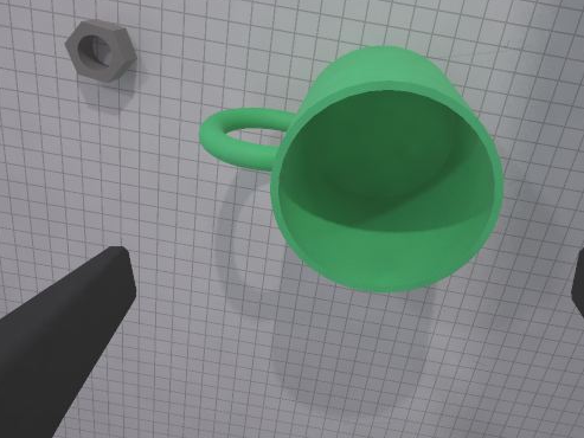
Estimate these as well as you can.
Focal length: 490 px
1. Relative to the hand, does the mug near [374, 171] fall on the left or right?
Right
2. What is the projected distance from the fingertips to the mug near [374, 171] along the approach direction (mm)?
145 mm
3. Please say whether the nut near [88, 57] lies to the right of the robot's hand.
No
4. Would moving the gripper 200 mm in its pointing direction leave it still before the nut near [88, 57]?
No
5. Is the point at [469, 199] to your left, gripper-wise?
No
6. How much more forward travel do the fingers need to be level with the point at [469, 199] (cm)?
8.8 cm
